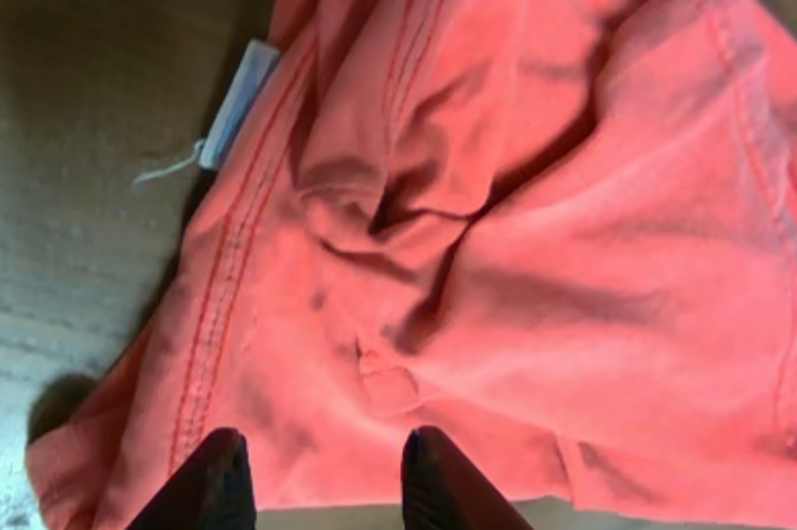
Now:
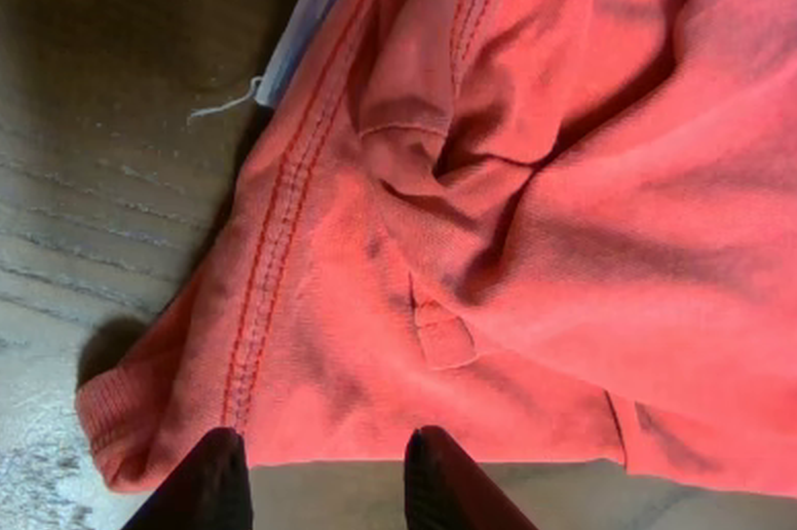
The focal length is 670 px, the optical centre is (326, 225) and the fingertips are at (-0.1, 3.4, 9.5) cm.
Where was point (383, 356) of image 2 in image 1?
[329, 405]
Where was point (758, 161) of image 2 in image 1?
[679, 210]
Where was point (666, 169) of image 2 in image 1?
[593, 220]
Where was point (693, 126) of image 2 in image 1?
[616, 179]
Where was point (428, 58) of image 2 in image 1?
[362, 121]
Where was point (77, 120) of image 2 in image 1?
[25, 185]
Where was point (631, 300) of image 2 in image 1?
[565, 344]
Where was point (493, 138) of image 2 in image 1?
[428, 194]
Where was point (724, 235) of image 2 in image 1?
[650, 280]
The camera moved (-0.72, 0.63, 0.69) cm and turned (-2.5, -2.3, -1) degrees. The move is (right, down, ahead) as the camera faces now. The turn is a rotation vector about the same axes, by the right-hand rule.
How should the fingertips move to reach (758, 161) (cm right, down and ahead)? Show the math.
Match in image 1: (679, 210)
Lens distortion: small
Corrected for the turn = (679, 210) rotated by (2.5, 2.3, 1) degrees = (715, 187)
Parallax in x = 715 − 758 = -43 px
Pixels from centre = 715 − 326 = 389 px
Depth = (focal length × move right − pixels from centre × move ahead) / parallax = (670 × (-0.72) − 389 × 0.69) / (-43) = (-482.4 − 268.41) / (-43) = -750.81 / (-43) = 17.5 cm
Right of the camera ≈ 11.5 cm
Down from the camera ≈ -1.7 cm
From the fingertips = (right, down, depth) − fingertips = (11.5, -1.7, 17.5) − (-0.1, 3.4, 9.5) = (11.6, -5.1, 8.0) cm
Would the fingertips close on that exact spot? no
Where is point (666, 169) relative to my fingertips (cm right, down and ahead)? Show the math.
Match in image 1: (593, 220)
Lens distortion: small
Corrected for the turn = (593, 220) rotated by (2.5, 2.3, 1) degrees = (625, 195)
Parallax in x = 625 − 666 = -41 px
Pixels from centre = 625 − 326 = 299 px
Depth = (focal length × move right − pixels from centre × move ahead) / parallax = (670 × (-0.72) − 299 × 0.69) / (-41) = (-482.4 − 206.31) / (-41) = -688.71 / (-41) = 16.8 cm
Right of the camera = (x − centre x) × depth / focal length = (666 − 326) × 16.8 / 670 = 8.5 cm
Down from the camera = (y − centre y) × depth / focal length = (169 − 225) × 16.8 / 670 = -1.4 cm
From the fingertips = (right, down, depth) − fingertips = (8.5, -1.4, 16.8) − (-0.1, 3.4, 9.5) = (8.6, -4.8, 7.3) cm
Would the fingertips close on that exact spot? no
